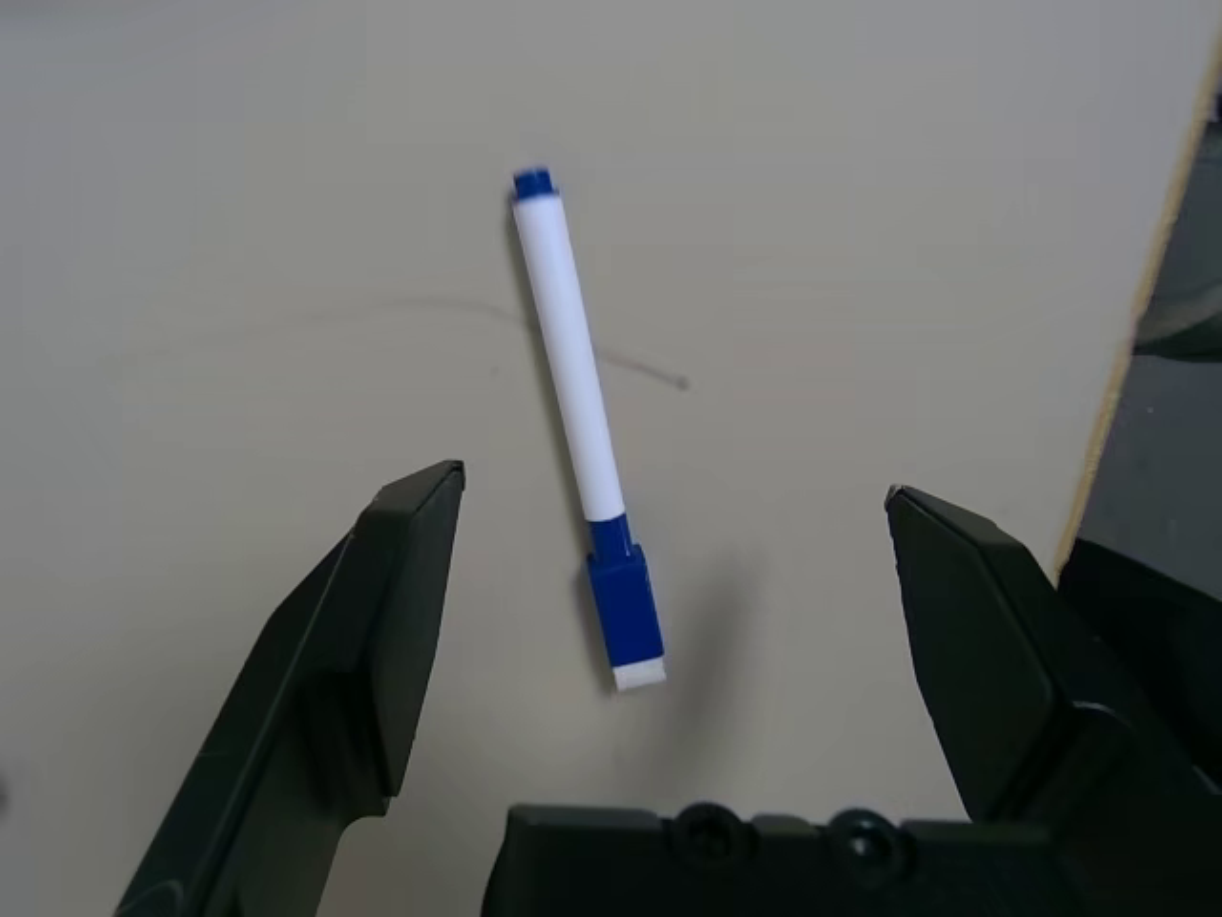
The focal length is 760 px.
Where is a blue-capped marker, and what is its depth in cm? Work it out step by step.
Location: (579, 419)
Edge pixels: (531, 171), (642, 686)
Size in the image = √((642 - 531)² + (686 - 171)²) = 527 px
True size ≈ 12.6 cm
Distance from the camera = focal length × true size / size in the image = 760 × 12.6 / 527 = 18.2 cm
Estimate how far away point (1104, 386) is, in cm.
19.2
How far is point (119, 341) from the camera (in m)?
0.161
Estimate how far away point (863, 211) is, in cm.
17.3
